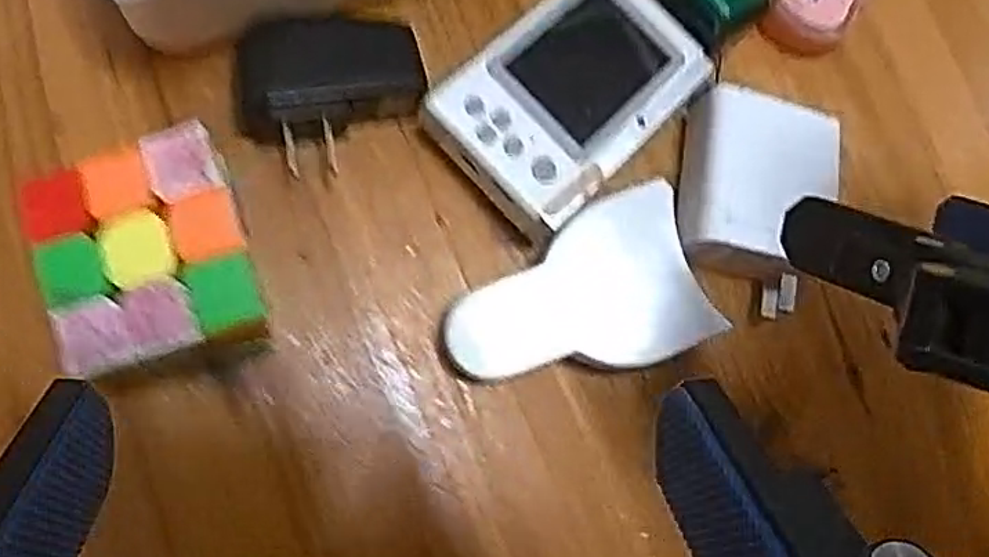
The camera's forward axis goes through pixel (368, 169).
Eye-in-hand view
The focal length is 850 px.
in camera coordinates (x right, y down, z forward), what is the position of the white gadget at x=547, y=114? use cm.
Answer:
5.3, -1.7, 25.8
